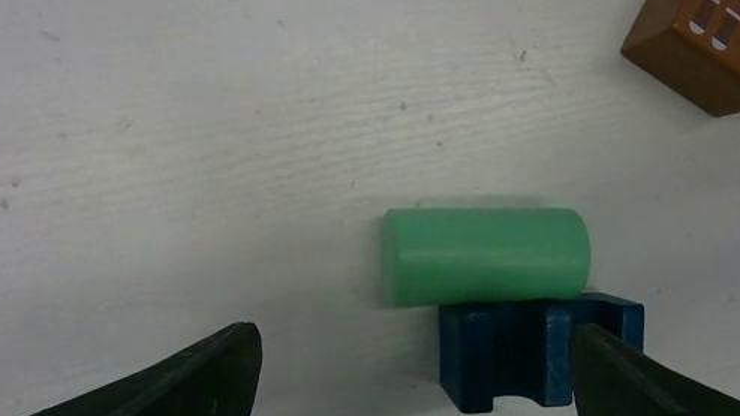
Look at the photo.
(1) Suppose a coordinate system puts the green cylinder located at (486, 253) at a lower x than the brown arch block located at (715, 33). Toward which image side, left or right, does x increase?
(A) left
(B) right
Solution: B
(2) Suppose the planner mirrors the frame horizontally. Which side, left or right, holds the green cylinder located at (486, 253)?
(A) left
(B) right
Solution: A
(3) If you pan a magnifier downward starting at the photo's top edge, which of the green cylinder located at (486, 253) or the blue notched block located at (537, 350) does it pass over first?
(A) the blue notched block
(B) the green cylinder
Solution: B
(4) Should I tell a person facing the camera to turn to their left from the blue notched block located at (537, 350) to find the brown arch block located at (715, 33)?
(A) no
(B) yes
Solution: B
